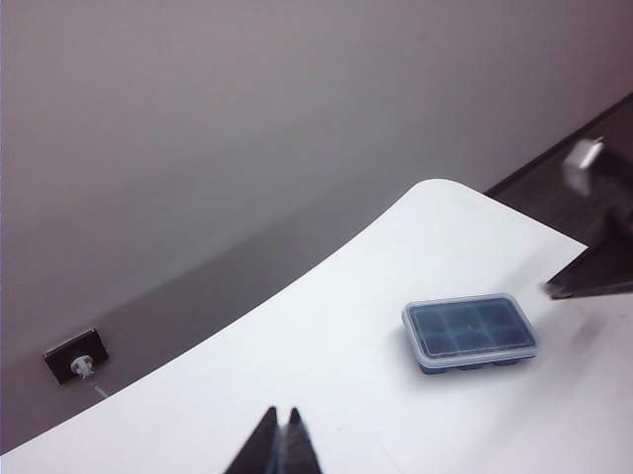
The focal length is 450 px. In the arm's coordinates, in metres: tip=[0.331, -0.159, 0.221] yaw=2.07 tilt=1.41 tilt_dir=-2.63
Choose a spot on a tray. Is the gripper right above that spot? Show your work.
Tray: pixel (470, 337)
Going straight down, the gripper lands: below the picture
Error right in the picture ≈ 0.125 m
Error up in the picture ≈ 0.215 m
Picture right, in the arm's axes = (cos(yaw), sin(yaw)) = (cos(2.07), sin(2.07)) = (-0.479, 0.878)
Picture up, in the arm's axes = (-sin(yaw), cos(yaw)) = (-0.878, -0.479)
Move = error right × picture right + error up × picture up = 0.125 × (-0.479, 0.878) + 0.215 × (-0.878, -0.479) = (-0.249, 0.007) m
Target = tip + move = (0.331, -0.159) + (-0.249, 0.007) = (0.082, -0.152) m
Distance to move = √((-0.249)² + 0.007²) = 0.249 m
Lined up (within 0.02 m)? 0.249 ≥ 0.02, so no
